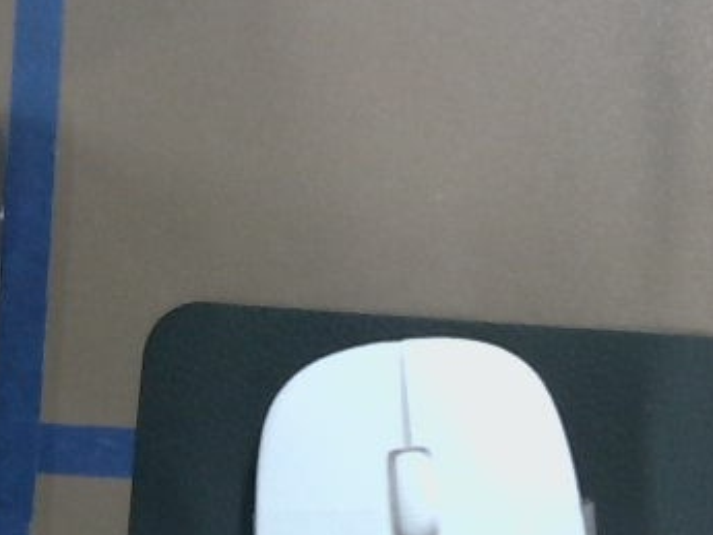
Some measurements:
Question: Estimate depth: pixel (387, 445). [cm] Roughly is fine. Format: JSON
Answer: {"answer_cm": 18}

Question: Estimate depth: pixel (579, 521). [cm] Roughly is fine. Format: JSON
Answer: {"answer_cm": 18}

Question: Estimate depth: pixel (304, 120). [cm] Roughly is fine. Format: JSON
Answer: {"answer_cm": 20}

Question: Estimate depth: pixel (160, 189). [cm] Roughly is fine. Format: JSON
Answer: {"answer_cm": 20}

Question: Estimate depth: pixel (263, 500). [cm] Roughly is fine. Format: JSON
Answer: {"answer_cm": 18}

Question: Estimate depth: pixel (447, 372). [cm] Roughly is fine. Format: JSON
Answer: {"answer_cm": 18}

